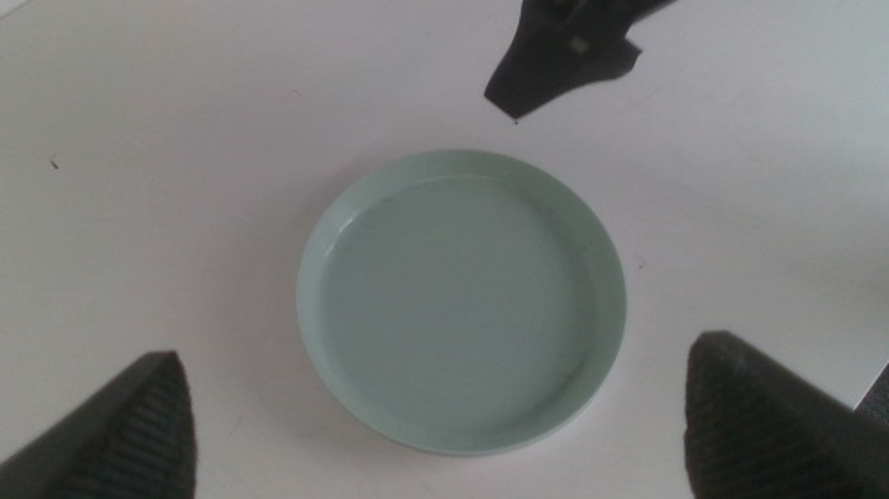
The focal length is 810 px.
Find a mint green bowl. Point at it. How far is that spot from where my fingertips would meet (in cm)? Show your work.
Where the fingertips would meet: pixel (445, 409), depth ≈ 11.9 cm
Mint green bowl: pixel (464, 289), depth ≈ 49.2 cm
Ahead = object depth − fingertip depth = 49.2 − 11.9 = 37.3 cm
Right of the fingertips ≈ 2.4 cm
Down from the fingertips ≈ 2.5 cm
Total distance = √(ahead² + right² + down²) = √(37.3² + 2.4² + 2.5²) = 37.5 cm
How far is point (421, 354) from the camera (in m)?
0.47
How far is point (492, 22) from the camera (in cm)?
64.3
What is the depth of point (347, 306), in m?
0.49
